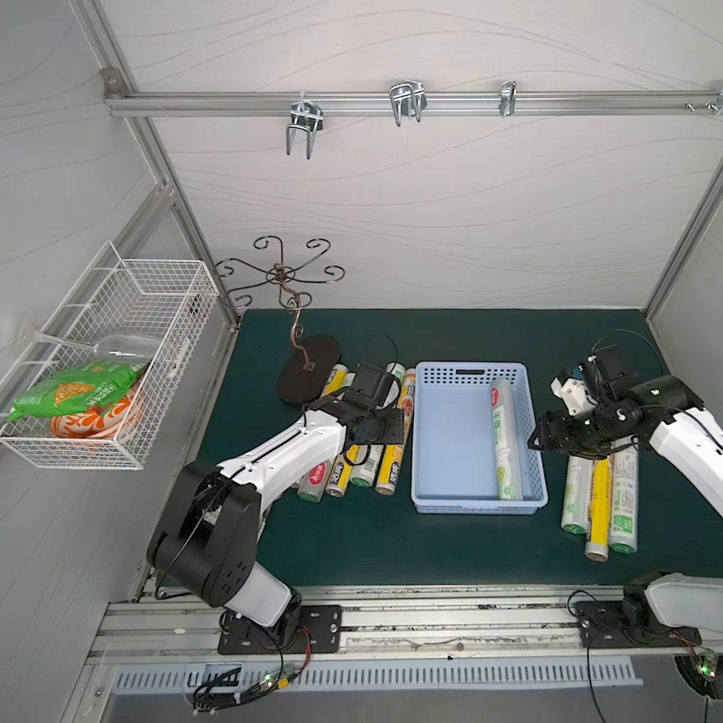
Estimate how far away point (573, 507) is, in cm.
84.6
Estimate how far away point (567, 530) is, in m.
0.845
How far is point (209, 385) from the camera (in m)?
1.135
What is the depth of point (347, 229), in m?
1.068
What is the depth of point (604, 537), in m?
0.819
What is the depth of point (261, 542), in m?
0.835
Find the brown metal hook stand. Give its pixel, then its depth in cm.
(282, 276), 85.8 cm
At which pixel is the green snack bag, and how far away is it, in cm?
(101, 384), 56.1 cm
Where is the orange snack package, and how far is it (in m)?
(100, 421), 0.635 m
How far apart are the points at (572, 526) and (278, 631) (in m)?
0.535
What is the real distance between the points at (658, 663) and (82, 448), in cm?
92.0
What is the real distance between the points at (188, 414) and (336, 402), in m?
0.606
